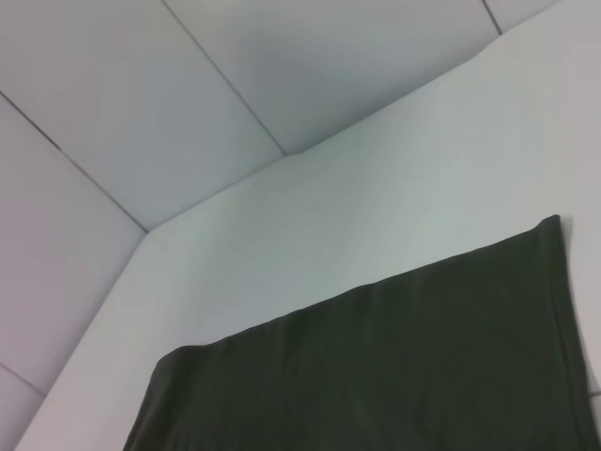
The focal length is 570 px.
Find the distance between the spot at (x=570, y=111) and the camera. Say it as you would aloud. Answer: Fifty-nine centimetres
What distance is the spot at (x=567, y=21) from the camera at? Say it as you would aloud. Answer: Seventy-three centimetres
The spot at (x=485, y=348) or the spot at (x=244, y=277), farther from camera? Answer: The spot at (x=244, y=277)
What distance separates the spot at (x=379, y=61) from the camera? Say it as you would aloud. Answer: Eighty-six centimetres
